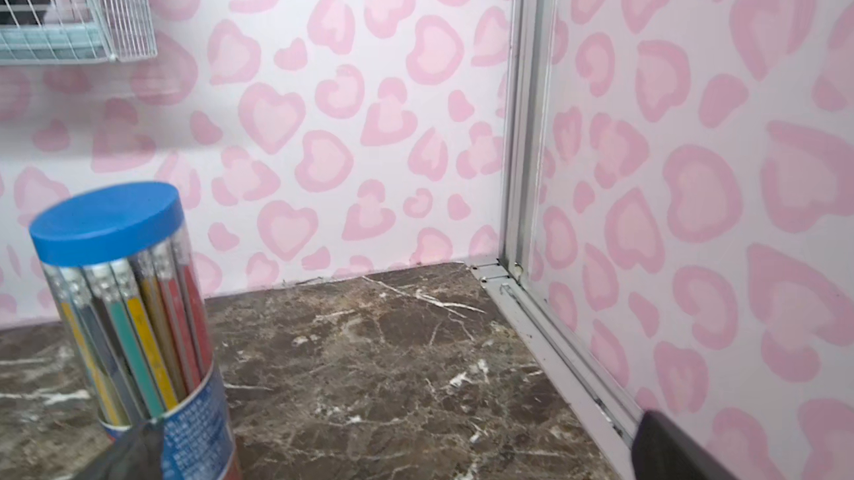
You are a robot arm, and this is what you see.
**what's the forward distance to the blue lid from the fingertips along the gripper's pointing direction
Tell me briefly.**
Approx. 12.4cm.

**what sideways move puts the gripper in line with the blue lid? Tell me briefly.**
13.3cm to the left.

